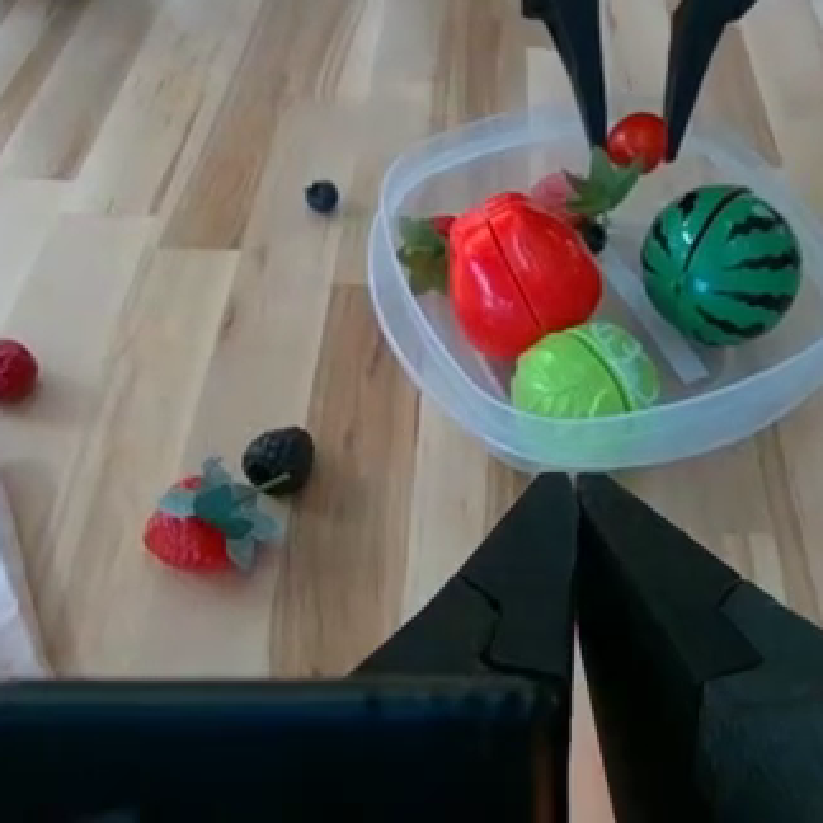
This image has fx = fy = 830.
teleop here, will the blackberry at (x=278, y=458) fit between the pads at 50 mm open? Format: JSON
=> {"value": true}
Who's farther from the camera here, the blueberry at (x=318, y=196) or the cherry at (x=1, y=367)? Format: JSON
=> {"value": "blueberry"}
Q: distance between the strawberry at (x=201, y=527) and the blueberry at (x=318, y=196)? Report lengths in mm. Format: JSON
=> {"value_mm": 182}
